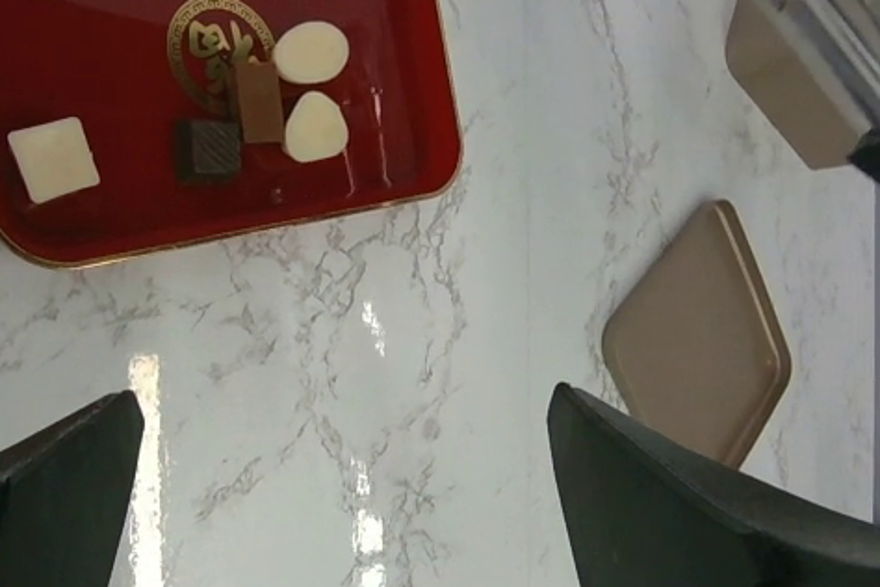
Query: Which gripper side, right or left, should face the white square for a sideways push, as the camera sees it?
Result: Left
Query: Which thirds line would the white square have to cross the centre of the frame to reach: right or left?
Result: Right
